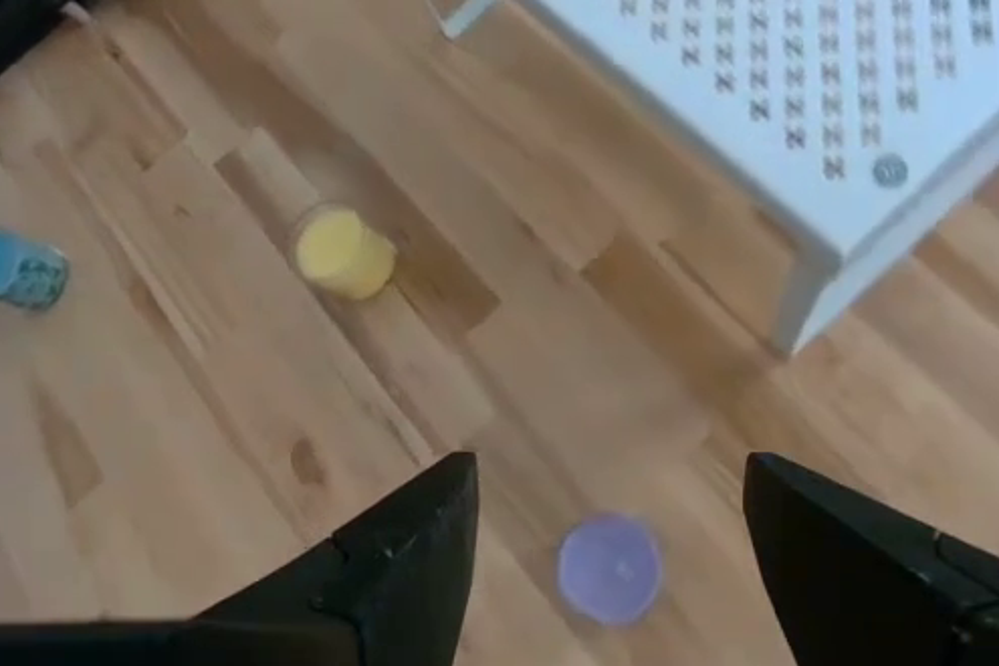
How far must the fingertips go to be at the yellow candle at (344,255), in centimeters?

Looks like 30.7 cm.

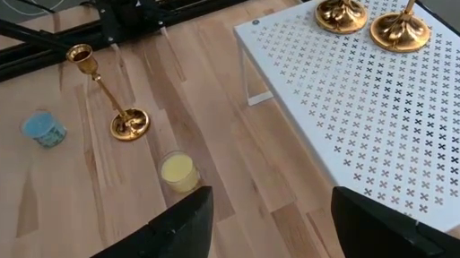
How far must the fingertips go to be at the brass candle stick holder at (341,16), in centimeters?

Looks like 32.4 cm.

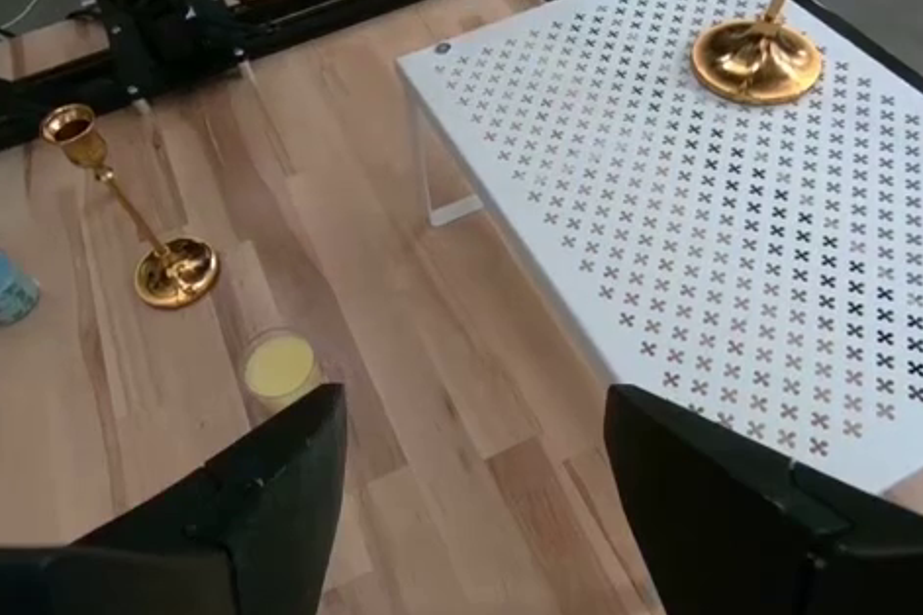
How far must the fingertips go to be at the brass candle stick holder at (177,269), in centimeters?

Looks like 44.1 cm.

